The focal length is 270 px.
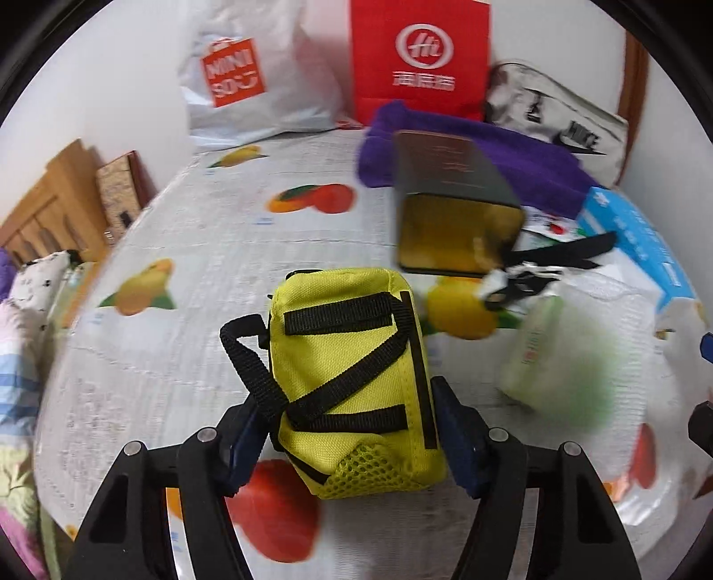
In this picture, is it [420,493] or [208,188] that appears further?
[208,188]

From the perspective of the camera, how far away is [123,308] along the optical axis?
0.165 m

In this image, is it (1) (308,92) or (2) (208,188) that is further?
(1) (308,92)

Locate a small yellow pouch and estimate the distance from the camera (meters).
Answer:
(357, 384), 0.111 meters

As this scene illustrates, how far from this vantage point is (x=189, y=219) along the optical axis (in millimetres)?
234

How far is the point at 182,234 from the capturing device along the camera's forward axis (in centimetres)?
21.9

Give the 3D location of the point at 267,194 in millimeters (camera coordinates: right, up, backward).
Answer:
(-86, 117, -250)

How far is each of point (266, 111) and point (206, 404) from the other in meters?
0.371

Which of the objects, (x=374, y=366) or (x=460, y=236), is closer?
(x=374, y=366)

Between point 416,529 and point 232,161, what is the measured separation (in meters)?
0.421

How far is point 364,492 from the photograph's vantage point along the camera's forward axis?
0.089 meters

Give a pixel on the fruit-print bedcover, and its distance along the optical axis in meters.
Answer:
(214, 250), 0.202 meters

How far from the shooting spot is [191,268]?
0.191m

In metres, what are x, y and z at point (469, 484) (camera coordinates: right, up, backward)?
(0.035, -0.052, -0.064)

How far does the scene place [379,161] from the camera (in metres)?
0.230

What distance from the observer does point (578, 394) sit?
86 mm

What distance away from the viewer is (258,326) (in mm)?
116

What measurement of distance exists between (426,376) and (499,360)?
0.201 feet
